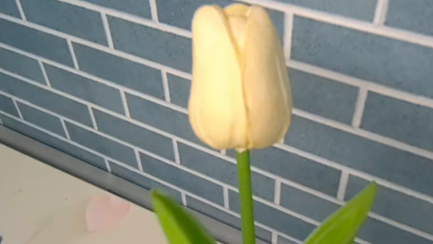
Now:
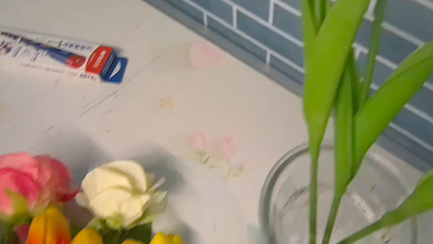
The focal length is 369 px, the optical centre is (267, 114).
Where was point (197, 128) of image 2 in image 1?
out of view
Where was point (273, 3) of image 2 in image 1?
[176, 141]
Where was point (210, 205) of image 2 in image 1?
out of view
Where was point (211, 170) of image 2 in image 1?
out of view
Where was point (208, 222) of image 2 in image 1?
out of view
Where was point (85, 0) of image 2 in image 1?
out of view
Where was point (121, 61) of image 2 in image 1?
out of view
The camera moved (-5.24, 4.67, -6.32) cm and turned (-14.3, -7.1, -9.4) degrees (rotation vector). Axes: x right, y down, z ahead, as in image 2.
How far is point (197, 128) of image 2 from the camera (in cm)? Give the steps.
Same point in image 1: out of view, so can't triangulate
Depth by eye ≈ 46.5 cm
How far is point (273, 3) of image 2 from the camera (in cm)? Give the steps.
Same point in image 1: (176, 141)
Lens distortion: small, but non-square pixels can throw off triangulation
Depth by eye ≈ 48.3 cm
